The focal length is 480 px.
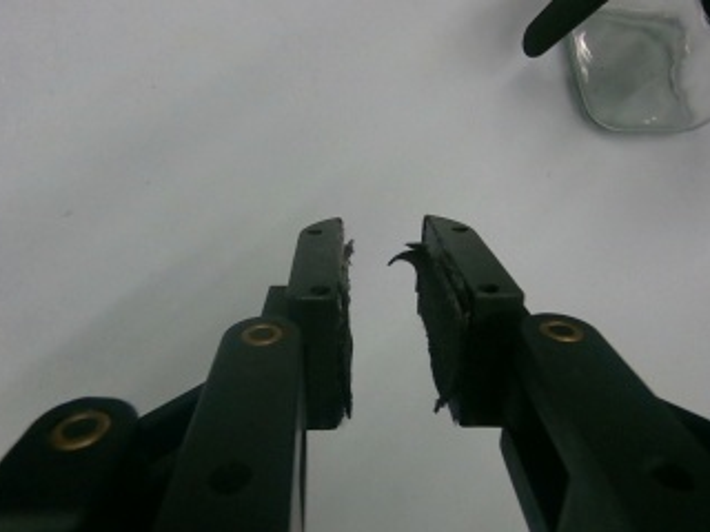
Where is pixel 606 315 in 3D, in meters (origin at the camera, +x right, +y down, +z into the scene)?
(0.110, 0.022, 0.211)

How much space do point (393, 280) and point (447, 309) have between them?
0.343ft

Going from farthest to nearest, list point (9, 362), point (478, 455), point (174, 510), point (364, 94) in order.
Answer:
point (364, 94) → point (478, 455) → point (9, 362) → point (174, 510)

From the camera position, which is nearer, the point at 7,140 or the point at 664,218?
the point at 7,140

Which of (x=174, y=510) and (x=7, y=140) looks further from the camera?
(x=7, y=140)

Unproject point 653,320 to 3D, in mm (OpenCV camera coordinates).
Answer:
(133, 24, 215)

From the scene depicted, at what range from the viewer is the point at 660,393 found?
20.8 cm

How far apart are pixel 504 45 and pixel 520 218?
8.6 centimetres

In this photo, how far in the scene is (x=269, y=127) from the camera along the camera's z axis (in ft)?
0.648

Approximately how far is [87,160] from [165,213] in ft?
0.116

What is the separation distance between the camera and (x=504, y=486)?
185 mm

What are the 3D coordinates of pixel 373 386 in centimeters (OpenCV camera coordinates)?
(0.7, 4.6, 18.3)

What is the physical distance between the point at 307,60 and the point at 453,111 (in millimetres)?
69

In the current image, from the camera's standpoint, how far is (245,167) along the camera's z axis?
192 mm

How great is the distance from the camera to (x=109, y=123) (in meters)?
0.184

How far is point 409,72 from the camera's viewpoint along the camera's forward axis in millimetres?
216

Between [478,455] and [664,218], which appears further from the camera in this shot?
[664,218]

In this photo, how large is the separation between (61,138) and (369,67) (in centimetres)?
12.8

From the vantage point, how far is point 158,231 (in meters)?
0.179

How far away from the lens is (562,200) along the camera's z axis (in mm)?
220

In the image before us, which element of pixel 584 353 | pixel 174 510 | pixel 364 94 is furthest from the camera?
pixel 364 94

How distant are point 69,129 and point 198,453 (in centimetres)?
17.2

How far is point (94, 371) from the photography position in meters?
0.165
